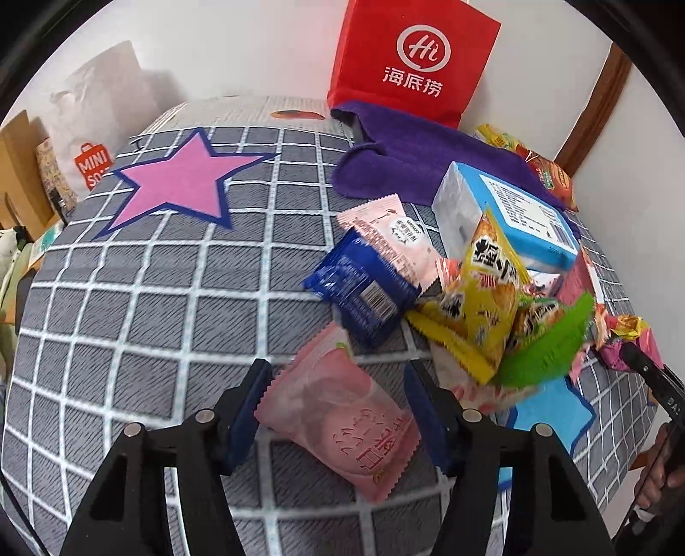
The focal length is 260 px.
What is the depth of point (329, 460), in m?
0.09
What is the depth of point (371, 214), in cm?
18.2
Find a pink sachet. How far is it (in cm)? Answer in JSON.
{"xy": [334, 427], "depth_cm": 9.8}
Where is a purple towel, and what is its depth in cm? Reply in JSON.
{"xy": [407, 155], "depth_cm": 28.9}
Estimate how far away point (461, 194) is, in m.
0.18
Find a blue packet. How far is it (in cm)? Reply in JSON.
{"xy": [372, 296], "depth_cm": 14.8}
